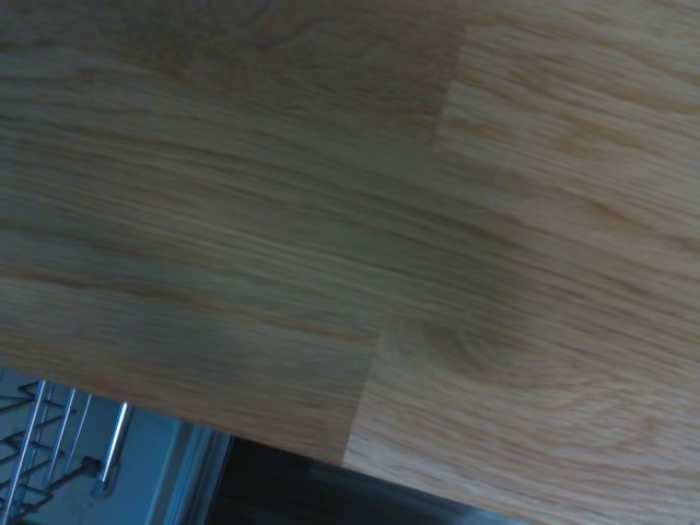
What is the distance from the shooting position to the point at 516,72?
219 mm

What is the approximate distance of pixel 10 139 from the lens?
218 millimetres

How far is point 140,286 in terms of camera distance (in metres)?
0.220

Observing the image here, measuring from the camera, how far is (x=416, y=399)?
22.2 cm

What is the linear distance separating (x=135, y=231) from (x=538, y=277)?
0.446 ft

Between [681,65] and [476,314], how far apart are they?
10.7 cm

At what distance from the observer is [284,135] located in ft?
0.719

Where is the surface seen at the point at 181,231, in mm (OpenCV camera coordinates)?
(-60, -12, 220)

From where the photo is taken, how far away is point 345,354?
221 mm

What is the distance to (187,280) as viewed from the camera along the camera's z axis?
0.220m

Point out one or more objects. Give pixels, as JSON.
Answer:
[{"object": "rack", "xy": [56, 438]}]

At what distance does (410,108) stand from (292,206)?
51 millimetres

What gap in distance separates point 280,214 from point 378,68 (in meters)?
0.059

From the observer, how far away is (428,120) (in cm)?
21.9

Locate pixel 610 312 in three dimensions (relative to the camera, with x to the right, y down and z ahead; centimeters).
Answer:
(8.4, 1.5, 22.2)
